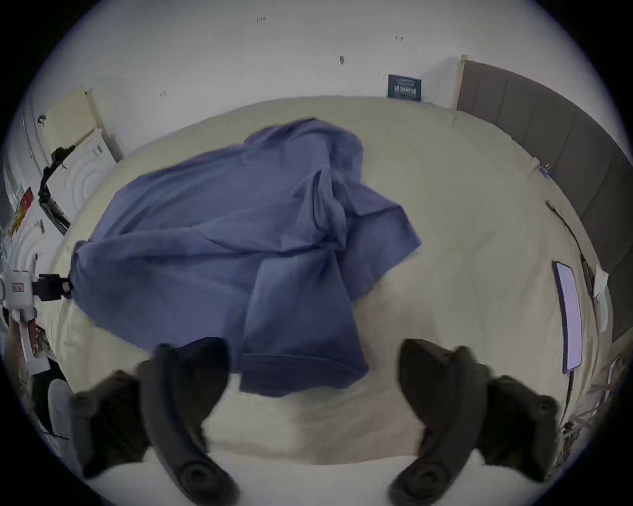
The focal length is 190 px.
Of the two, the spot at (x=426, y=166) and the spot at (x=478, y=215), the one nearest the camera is the spot at (x=478, y=215).
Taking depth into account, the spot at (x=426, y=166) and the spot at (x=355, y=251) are 19.6 cm apart.
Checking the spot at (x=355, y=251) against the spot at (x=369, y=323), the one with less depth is the spot at (x=369, y=323).
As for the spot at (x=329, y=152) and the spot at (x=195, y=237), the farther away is the spot at (x=329, y=152).
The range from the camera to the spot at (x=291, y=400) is 9.8 cm.
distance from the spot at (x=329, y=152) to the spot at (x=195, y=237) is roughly 18.8 cm
